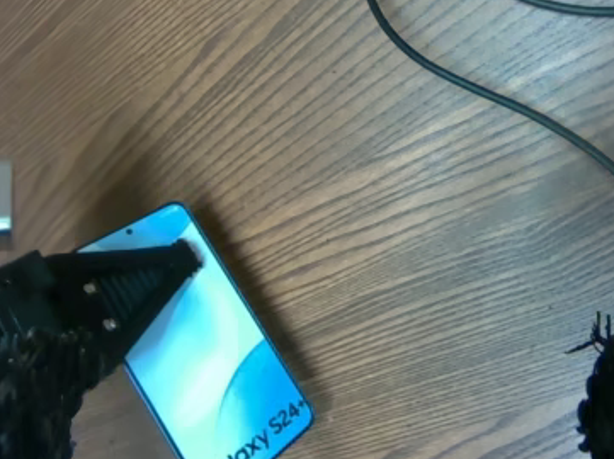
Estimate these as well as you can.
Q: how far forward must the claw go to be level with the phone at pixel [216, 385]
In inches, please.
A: 6.1 inches
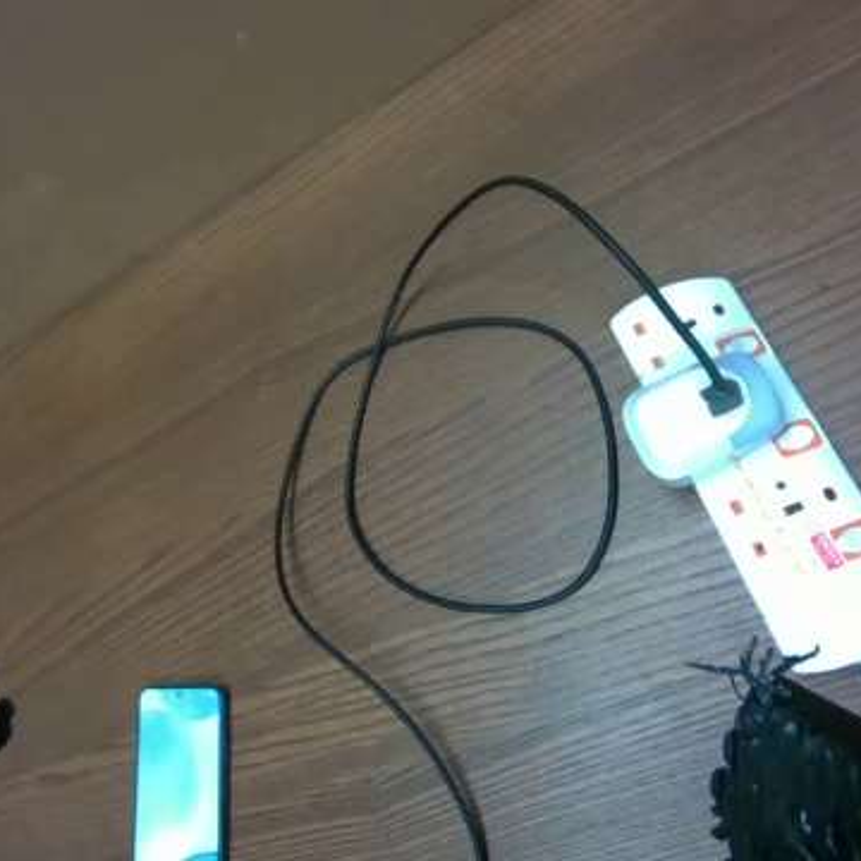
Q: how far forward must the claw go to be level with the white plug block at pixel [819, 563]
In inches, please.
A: 9.1 inches
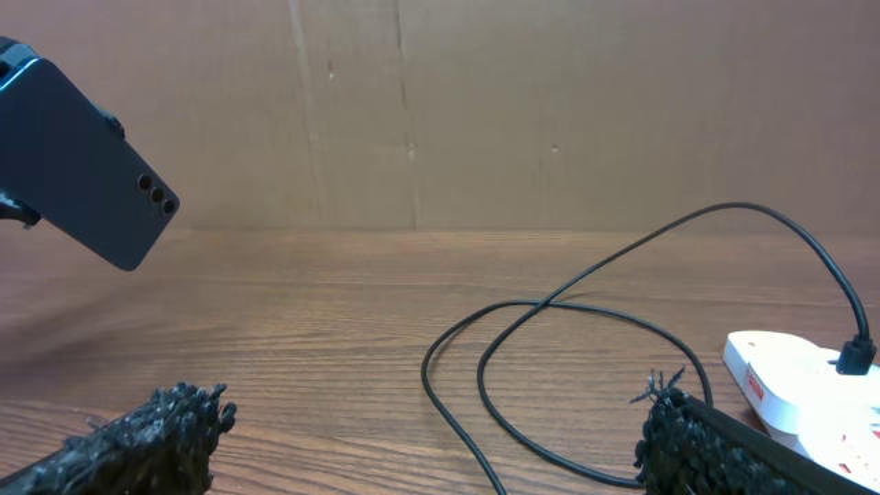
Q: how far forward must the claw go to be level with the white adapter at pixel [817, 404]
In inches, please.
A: 4.9 inches
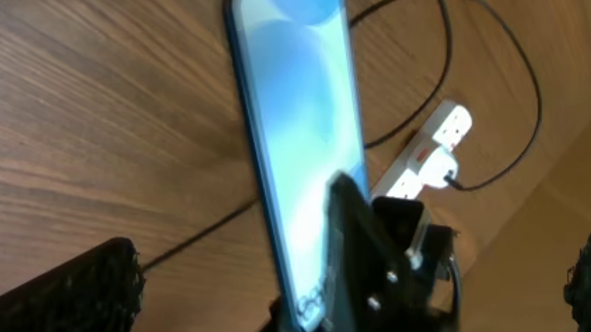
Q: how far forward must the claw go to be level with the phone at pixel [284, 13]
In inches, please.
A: 3.8 inches
